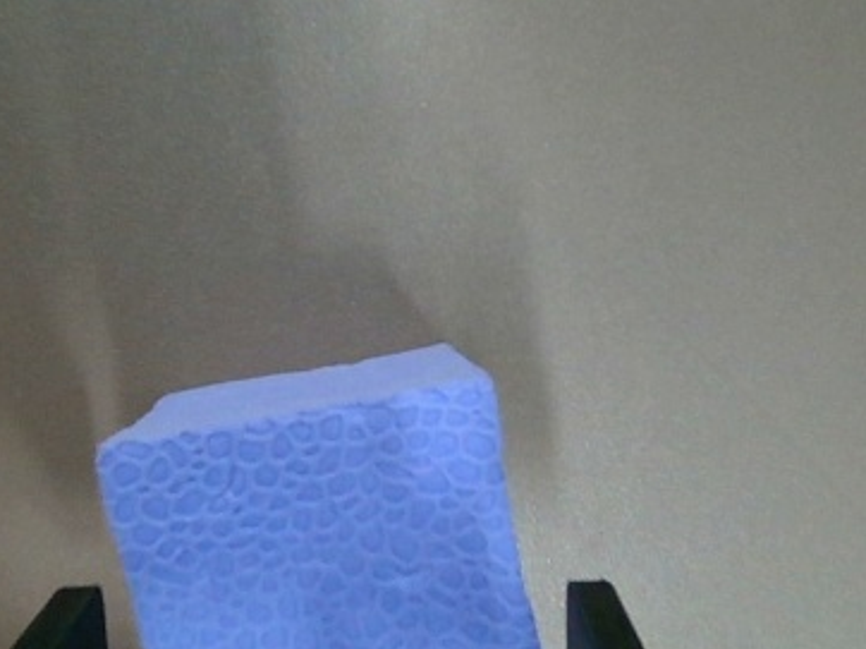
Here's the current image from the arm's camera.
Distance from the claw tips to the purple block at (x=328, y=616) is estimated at 0.035 m.
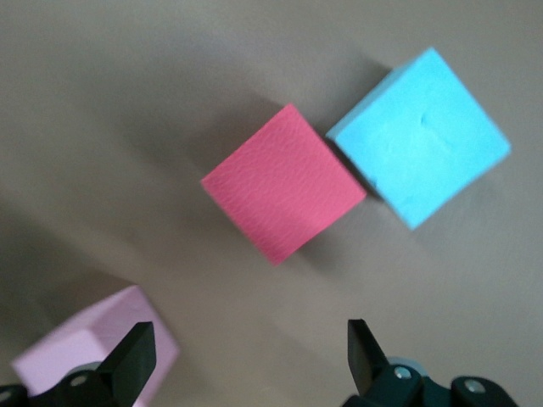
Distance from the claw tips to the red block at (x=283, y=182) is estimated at 0.072 m.
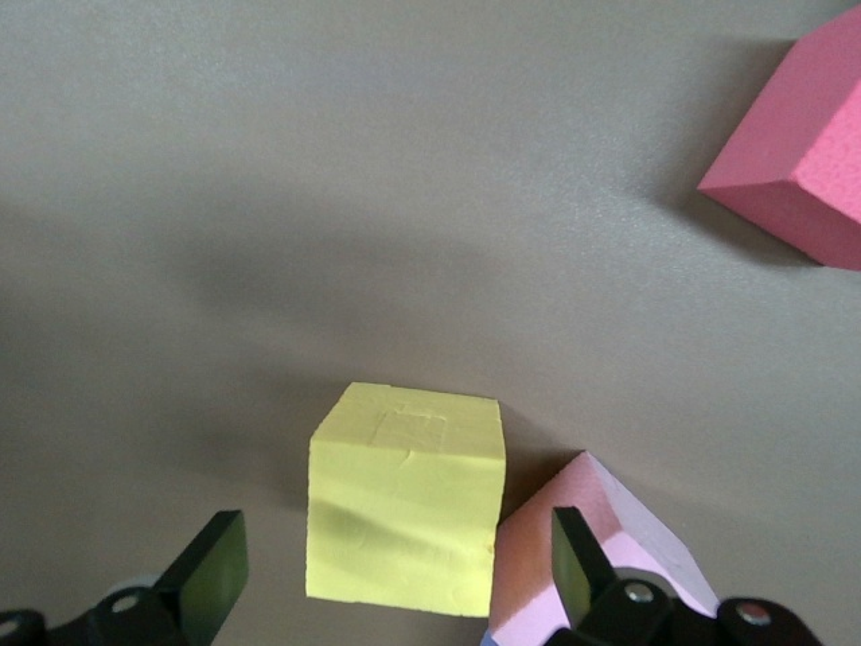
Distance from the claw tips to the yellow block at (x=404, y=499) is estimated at 0.006 m.
